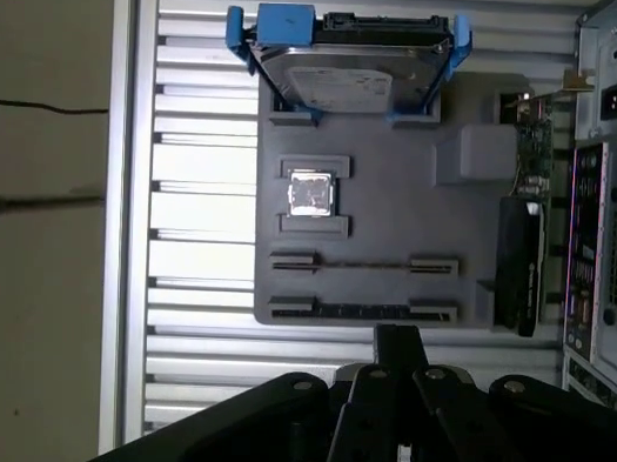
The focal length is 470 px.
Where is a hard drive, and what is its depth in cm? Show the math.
Location: (341, 62)
Edges: (236, 54), (452, 69)
Size in pixels = √((452 − 236)² + (69 − 54)²) = 217 px
Physical size ≈ 11.3 cm
Distance from the camera = focal length × physical size / size in pixels = 470 × 11.3 / 217 = 24.5 cm
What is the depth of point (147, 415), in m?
0.384
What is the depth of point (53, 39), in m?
1.185
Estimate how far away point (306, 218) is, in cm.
36.3
